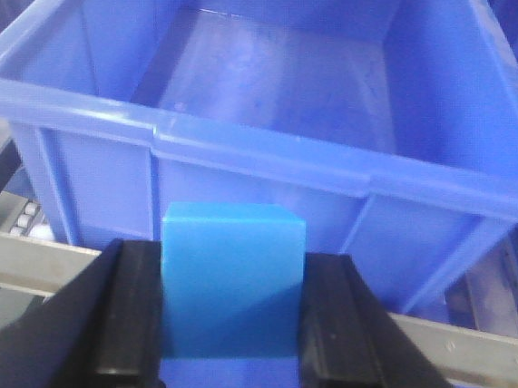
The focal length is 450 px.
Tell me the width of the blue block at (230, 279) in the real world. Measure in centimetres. My estimate is 3.3 cm.
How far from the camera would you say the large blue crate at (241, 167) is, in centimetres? 26.2 cm or so.
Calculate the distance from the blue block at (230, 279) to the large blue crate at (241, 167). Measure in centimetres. Around 16.1 cm.
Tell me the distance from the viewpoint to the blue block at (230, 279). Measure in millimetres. It's about 105 mm away.
